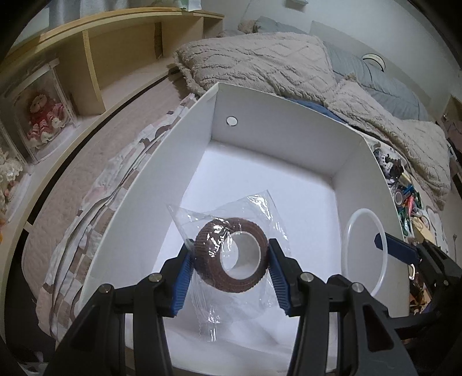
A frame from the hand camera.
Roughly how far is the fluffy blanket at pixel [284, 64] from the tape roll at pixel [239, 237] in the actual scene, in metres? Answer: 0.620 m
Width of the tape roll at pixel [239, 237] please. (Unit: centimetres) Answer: 4.5 cm
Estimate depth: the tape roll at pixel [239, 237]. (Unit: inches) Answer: 4.2 in
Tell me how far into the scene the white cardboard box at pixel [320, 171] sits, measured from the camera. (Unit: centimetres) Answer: 30.2 cm
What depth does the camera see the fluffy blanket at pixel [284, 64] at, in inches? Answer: 18.1 in
